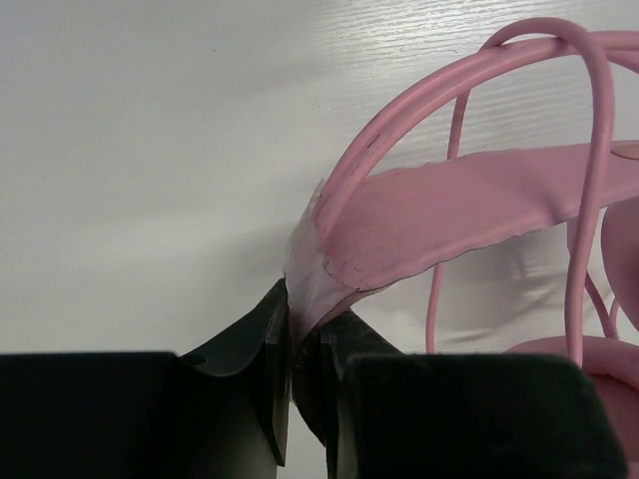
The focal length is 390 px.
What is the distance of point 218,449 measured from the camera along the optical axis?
0.182 ft

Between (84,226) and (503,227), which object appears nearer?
(503,227)

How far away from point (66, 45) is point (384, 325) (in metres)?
0.265

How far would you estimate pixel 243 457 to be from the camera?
2.65 inches

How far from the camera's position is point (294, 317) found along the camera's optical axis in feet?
0.355

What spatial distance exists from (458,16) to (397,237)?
187 mm

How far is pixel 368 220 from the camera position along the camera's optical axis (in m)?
0.110

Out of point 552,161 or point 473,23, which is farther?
point 473,23

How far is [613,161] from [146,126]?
23.6 centimetres

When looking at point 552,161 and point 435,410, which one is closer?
point 435,410

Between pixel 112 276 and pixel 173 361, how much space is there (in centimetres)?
25.7

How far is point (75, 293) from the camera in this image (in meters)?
0.267

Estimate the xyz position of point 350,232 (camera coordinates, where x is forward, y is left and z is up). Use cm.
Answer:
(10.9, -0.8, 0.4)

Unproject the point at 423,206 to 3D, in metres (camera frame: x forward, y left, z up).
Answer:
(0.110, -0.028, 0.011)

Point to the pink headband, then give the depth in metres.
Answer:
(449, 216), 0.106 metres

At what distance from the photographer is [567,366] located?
0.034 meters

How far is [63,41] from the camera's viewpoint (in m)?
0.227

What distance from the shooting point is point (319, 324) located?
9.9cm
